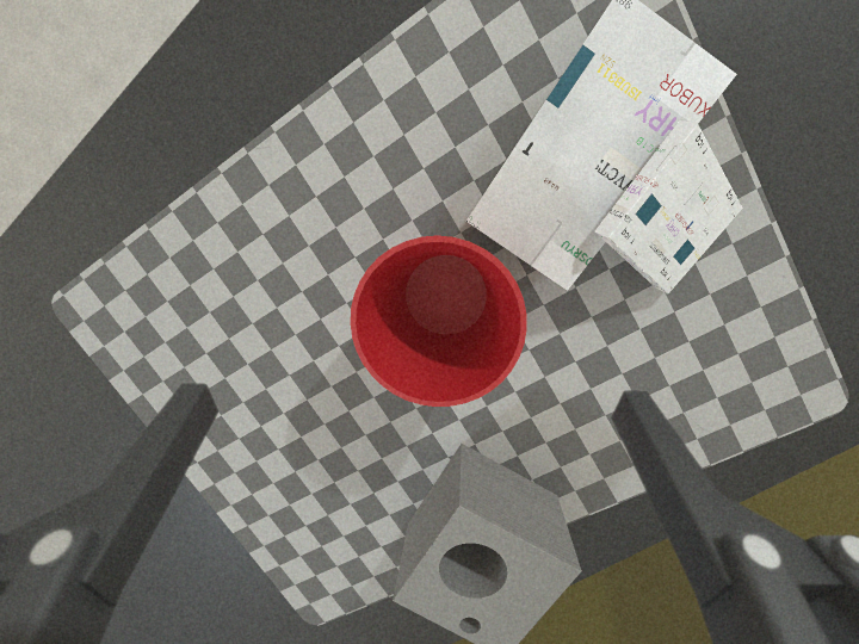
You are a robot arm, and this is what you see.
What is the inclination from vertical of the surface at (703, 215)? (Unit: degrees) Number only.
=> 55
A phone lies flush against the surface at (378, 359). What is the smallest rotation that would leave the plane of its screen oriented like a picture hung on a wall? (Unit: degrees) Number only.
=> 9
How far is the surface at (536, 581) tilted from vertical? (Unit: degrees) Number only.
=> 90
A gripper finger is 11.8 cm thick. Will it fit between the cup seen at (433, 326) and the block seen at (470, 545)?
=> no
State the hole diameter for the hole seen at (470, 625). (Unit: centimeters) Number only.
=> 1.5
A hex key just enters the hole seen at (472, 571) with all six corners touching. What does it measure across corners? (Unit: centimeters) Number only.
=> 4.5
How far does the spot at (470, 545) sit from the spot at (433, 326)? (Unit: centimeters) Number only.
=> 17.5
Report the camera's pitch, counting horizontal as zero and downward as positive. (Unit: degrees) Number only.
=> 74
